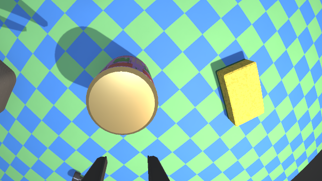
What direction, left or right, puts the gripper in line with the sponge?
Right.

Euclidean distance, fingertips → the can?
0.089 meters.

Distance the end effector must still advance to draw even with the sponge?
0.168 meters.

